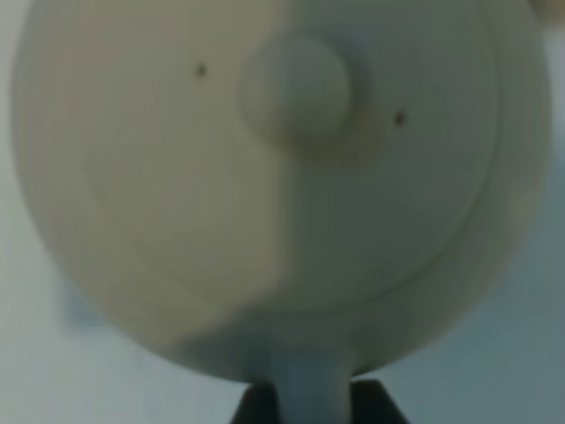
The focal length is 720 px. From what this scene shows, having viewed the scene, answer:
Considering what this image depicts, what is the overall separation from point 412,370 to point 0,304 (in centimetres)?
11.6

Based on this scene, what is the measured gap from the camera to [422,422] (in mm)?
217

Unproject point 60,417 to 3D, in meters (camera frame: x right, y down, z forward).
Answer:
(-0.060, 0.056, 0.196)

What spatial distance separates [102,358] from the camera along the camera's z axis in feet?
0.638

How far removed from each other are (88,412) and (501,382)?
122 millimetres

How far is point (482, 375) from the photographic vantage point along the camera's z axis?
0.217m

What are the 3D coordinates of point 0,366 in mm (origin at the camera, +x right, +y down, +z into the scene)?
(-74, 41, 189)

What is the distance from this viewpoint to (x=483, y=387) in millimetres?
218

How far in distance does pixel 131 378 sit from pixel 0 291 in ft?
0.138

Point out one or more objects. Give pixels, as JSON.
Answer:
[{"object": "brown teapot", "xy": [278, 183]}]

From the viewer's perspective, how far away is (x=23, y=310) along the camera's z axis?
18.6 centimetres

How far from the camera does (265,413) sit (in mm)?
102

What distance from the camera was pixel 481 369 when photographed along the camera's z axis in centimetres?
21.7

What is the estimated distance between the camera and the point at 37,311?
0.186 meters

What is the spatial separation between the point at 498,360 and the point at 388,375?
1.36 inches
